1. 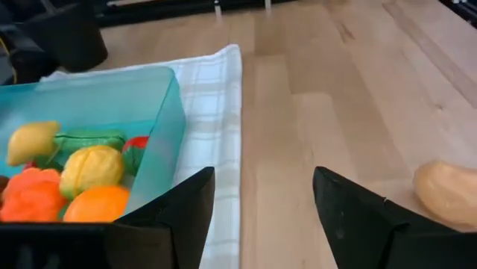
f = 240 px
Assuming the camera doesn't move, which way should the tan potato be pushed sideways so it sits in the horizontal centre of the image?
left
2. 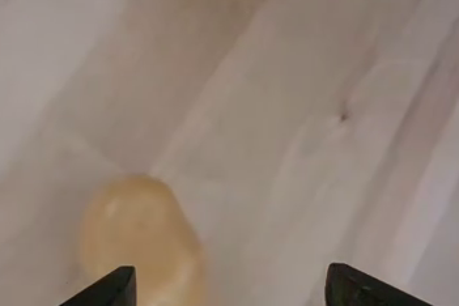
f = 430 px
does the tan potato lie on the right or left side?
left
